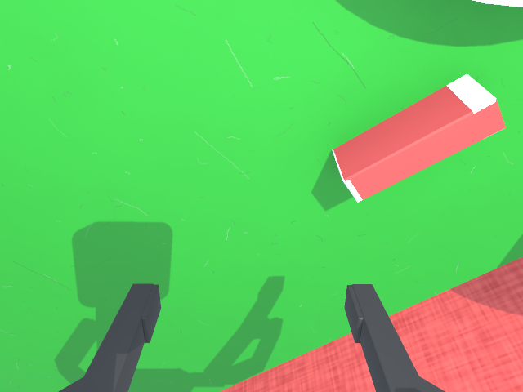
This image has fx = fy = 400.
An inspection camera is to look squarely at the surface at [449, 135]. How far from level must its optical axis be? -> Around 90 degrees
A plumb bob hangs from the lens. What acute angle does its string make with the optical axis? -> Around 38 degrees
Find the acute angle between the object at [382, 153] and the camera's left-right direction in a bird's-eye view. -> Around 34 degrees
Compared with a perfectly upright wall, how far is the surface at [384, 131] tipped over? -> Around 0 degrees
